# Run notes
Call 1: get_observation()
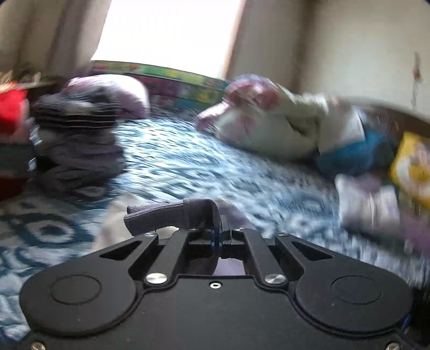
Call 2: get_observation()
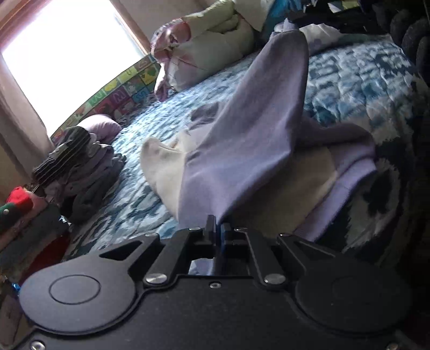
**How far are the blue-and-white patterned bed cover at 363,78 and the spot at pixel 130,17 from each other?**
80.3 inches

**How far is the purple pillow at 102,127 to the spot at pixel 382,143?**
54.6 inches

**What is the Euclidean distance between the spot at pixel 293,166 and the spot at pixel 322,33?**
18.6 inches

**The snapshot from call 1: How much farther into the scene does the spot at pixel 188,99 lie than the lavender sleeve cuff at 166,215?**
61.9 inches

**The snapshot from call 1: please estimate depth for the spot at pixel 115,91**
41.0 inches

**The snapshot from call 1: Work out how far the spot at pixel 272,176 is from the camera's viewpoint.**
29.2 inches

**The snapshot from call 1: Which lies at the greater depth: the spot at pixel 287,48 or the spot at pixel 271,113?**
the spot at pixel 287,48

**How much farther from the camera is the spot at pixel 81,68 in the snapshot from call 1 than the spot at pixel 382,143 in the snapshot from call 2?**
43.0 inches

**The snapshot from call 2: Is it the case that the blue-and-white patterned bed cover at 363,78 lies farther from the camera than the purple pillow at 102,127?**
no

